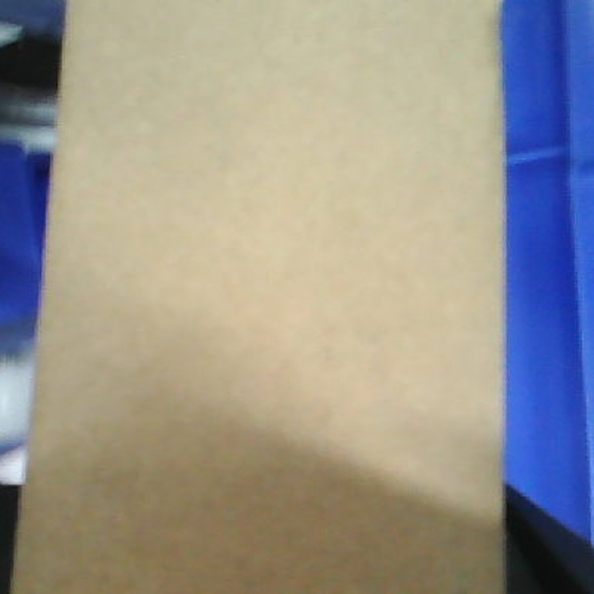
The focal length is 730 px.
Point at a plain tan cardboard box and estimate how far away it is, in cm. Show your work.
Pixel: (268, 356)
Edges: (37, 354), (503, 354)
Size in the image = 503 - 37 = 466 px
Physical size ≈ 5.3 cm
Distance = focal length * physical size / size in the image = 730 * 5.3 / 466 = 8.3 cm
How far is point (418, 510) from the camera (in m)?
0.081
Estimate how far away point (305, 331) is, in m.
0.080
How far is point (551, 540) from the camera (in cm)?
9.0
